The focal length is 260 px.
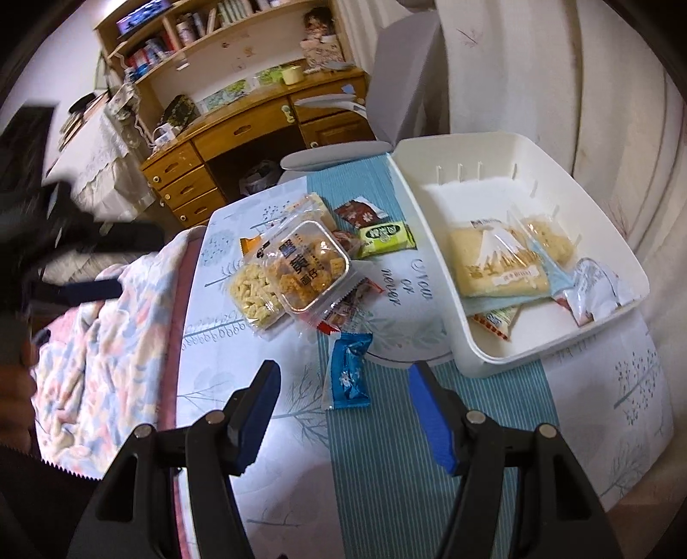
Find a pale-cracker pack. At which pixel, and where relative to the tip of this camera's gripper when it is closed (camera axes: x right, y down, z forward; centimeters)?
[253, 292], offset (-11.2, -4.1, 17.9)

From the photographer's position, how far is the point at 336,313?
0.302 m

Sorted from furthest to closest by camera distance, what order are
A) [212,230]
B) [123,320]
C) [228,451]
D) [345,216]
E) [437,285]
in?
[123,320], [212,230], [345,216], [437,285], [228,451]

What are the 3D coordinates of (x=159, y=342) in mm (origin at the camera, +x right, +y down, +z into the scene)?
(-432, 107, 494)

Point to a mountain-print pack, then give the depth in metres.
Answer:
(497, 267), 0.237 metres

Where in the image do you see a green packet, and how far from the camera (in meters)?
[383,234], 0.327 meters

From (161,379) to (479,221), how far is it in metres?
0.658

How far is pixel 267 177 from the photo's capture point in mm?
1396

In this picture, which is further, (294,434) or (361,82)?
(361,82)

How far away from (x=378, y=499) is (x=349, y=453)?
0.183 ft

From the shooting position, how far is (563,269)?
218 millimetres

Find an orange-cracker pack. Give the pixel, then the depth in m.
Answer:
(307,267), 0.270 m

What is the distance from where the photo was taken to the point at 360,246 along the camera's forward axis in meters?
0.325

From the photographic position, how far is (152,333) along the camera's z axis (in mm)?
493

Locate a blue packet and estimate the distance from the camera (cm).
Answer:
(348,369), 24.0 cm

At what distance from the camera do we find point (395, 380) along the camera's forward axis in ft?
0.809

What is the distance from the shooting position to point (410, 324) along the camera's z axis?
0.900ft

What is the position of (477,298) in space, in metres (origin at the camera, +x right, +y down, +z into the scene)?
(0.137, 0.002, 0.245)

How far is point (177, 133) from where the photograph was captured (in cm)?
102.4

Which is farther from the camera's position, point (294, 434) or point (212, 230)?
point (212, 230)

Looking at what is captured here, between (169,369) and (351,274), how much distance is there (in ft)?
1.649

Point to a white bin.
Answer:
(429, 257)

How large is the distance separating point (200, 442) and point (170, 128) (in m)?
1.617
